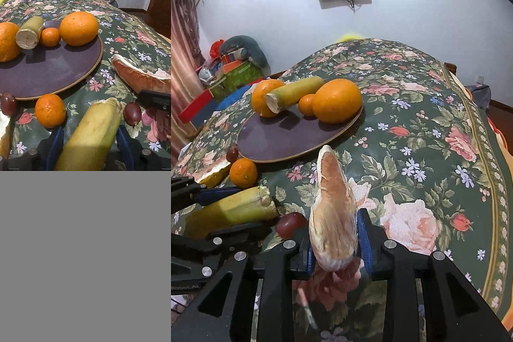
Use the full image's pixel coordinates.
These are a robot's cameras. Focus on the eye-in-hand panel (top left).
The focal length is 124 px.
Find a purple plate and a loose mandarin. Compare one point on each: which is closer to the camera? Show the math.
Purple plate: at (42, 76), depth ≈ 15.9 cm
Loose mandarin: at (50, 110), depth ≈ 10.7 cm
Comparison: 10.7 < 15.9
Answer: loose mandarin
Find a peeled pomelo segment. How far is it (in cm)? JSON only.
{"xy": [146, 79], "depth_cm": 12.7}
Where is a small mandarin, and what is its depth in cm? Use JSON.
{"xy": [50, 37], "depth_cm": 17.1}
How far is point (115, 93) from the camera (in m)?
0.149
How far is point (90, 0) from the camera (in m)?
0.395
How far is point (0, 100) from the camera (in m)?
0.136
